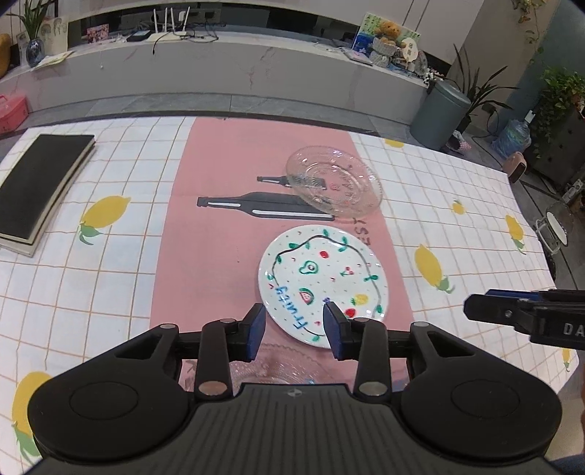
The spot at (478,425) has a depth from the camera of 0.038 meters.
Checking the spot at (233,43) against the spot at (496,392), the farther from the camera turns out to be the spot at (233,43).
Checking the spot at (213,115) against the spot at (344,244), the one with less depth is the spot at (344,244).
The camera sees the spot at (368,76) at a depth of 1.277 meters.
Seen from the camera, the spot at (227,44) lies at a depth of 1.044 meters.
